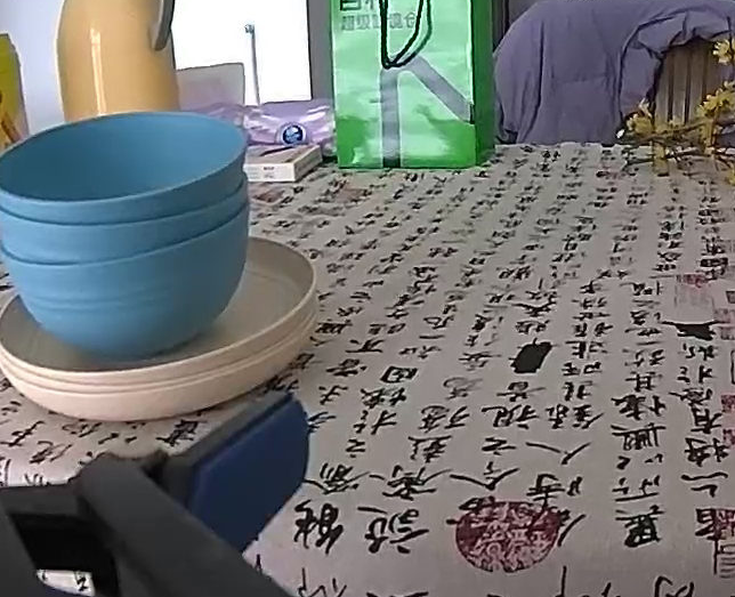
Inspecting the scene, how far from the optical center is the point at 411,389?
17.48 inches

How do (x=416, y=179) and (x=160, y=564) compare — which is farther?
(x=416, y=179)

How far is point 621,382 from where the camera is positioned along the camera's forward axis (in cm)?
42.6

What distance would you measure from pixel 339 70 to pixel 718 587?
789 mm

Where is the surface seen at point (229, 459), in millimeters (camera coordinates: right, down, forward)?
(-20, 22, 116)

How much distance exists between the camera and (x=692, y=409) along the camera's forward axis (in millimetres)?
390

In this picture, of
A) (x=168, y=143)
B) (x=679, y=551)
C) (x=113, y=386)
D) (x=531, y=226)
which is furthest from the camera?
(x=531, y=226)

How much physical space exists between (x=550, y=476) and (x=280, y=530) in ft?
0.383

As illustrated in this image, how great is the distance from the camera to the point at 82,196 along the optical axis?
500 millimetres

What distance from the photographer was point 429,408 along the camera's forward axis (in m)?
0.424

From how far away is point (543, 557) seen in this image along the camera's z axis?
1.007 ft

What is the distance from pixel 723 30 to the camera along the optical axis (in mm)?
1346

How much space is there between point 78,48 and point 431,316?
566mm

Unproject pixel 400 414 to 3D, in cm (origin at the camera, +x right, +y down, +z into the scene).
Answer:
(1.5, 5.8, 42.1)

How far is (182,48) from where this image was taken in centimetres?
335.8

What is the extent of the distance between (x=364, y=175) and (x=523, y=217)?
0.842 ft

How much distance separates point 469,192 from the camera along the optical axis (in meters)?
0.829

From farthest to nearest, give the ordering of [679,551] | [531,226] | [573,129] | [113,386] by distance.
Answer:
[573,129] → [531,226] → [113,386] → [679,551]

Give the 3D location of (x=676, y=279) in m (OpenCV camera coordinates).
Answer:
(0.211, -0.011, 0.556)

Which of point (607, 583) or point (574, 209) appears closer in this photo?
point (607, 583)

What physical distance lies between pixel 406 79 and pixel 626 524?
70.9 cm

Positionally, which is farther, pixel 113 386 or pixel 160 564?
pixel 113 386
